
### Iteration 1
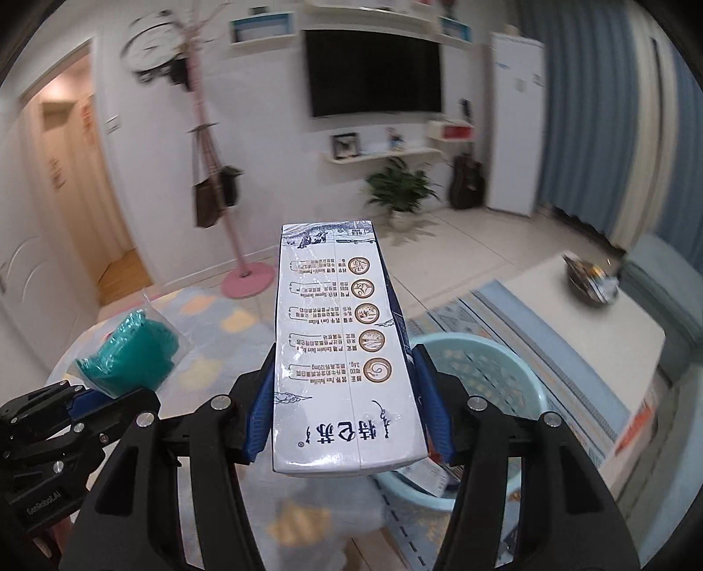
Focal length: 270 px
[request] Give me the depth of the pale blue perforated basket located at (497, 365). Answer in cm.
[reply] Close to 36.4 centimetres.
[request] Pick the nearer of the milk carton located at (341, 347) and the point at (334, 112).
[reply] The milk carton located at (341, 347), by the look of it.
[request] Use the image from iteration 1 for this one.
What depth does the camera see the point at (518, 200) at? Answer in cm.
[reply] Roughly 200.9 centimetres from the viewpoint.

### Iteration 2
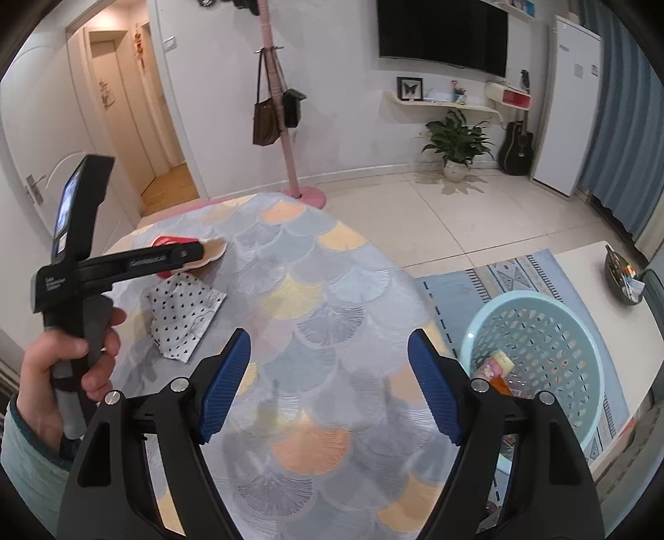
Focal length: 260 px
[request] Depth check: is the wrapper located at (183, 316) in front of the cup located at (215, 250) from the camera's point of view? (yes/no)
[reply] Yes.
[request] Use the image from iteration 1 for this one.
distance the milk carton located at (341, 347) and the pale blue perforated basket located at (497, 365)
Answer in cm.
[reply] Estimated: 36.0 centimetres.

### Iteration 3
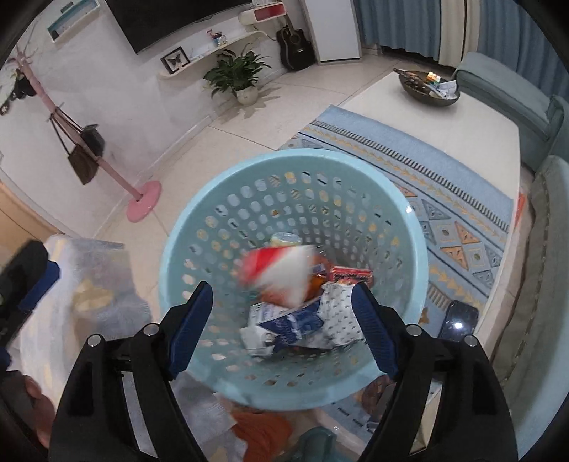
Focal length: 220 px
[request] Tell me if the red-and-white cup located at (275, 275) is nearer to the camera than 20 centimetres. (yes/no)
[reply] No.
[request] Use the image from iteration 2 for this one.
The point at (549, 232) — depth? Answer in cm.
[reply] Approximately 127.5 centimetres.
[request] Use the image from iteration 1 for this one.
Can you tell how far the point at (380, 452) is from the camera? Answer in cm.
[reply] Close to 8.0 centimetres.
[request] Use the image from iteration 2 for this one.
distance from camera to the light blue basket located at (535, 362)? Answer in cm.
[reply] The light blue basket located at (535, 362) sits about 32.8 centimetres away.
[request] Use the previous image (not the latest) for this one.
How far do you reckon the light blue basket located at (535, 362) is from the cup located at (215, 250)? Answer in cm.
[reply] Somewhere around 53.5 centimetres.
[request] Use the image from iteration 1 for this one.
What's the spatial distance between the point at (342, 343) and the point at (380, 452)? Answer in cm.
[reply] They're about 4.5 centimetres apart.
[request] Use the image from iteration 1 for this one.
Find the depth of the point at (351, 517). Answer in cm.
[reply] Maybe 17.4 centimetres.
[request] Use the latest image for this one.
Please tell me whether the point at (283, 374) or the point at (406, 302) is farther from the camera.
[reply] The point at (283, 374) is the farther one.
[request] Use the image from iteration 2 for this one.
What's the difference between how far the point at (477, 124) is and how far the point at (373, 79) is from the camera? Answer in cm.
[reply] 28.0 centimetres, approximately.
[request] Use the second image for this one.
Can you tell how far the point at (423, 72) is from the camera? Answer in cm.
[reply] It's 123.2 centimetres away.
